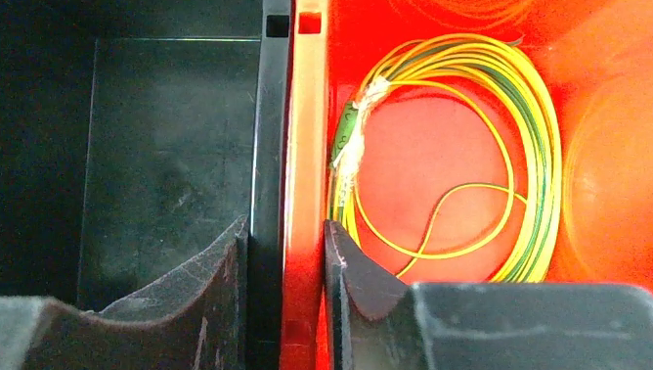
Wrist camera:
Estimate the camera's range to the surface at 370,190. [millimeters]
about 198 mm

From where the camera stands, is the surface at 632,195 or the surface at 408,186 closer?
the surface at 632,195

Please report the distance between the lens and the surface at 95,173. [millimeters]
about 201 mm

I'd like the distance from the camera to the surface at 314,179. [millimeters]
about 123 mm

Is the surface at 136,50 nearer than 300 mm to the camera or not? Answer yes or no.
yes

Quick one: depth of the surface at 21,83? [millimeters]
about 159 mm

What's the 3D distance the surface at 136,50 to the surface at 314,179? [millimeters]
about 136 mm

